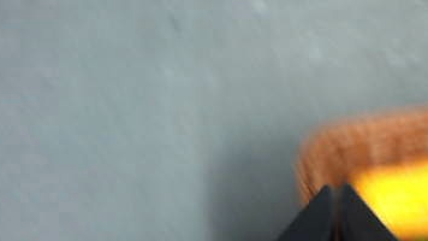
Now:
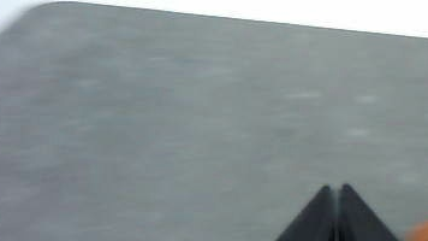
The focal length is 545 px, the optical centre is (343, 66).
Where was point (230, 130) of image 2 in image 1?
[115, 33]
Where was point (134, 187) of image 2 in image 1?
[17, 130]
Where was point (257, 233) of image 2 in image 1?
[160, 155]
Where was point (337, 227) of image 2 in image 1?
on the gripper
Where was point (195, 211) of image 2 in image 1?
[89, 145]
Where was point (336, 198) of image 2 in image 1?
on the gripper
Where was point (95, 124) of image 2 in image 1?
out of view
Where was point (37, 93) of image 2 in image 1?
out of view
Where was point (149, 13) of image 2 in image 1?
out of view
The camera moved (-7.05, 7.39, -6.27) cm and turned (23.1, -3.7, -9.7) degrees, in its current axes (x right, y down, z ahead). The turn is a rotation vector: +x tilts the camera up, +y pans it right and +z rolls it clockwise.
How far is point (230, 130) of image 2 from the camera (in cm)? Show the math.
In image 1: (115, 33)
Lens distortion: small
Without the rotation = (115, 33) rotated by (-23.1, 3.7, 9.7) degrees = (136, 220)
Disparity in x = 136 - 230 = -94 px
Pixels from centre = 136 - 343 = -207 px
Depth = (focal length * move right - pixels from centre * move ahead) / disparity = (545 * (-7.05) - (-207) * (-6.27)) / (-94) = (-3842.25 - 1297.89) / (-94) = -5140.14 / (-94) = 54.7 cm
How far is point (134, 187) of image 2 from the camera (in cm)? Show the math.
In image 1: (17, 130)
Lens distortion: small
Without the rotation = (17, 130) rotated by (-23.1, 3.7, 9.7) degrees = (3, 307)
Disparity in x = 3 - 134 = -131 px
Pixels from centre = 3 - 343 = -340 px
Depth = (focal length * move right - pixels from centre * move ahead) / disparity = (545 * (-7.05) - (-340) * (-6.27)) / (-131) = (-3842.25 - 2131.8) / (-131) = -5974.05 / (-131) = 45.6 cm
